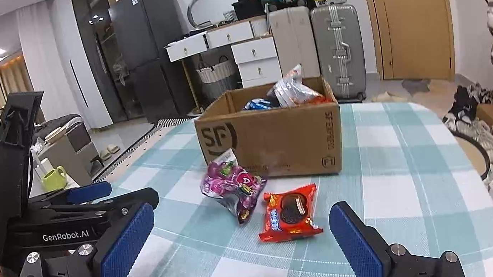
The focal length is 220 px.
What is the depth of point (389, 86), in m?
1.633
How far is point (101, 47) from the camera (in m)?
2.248
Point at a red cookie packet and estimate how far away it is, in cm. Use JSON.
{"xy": [290, 214], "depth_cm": 21.1}
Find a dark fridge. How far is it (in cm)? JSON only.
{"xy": [146, 54], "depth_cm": 197.2}
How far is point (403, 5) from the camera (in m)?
1.358
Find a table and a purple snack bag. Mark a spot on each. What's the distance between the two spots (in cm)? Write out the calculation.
Table: pixel (410, 182), depth ≈ 22.1 cm
Purple snack bag: pixel (233, 187), depth ≈ 25.2 cm
Difference in the image plane ≈ 22.9 cm
Depth difference = 25.2 - 22.1 = 3.1 cm
Straight-line distance = sqrt(difference in the image plane^2 + depth difference^2) = sqrt(22.9^2 + 3.1^2) = 23.1 cm
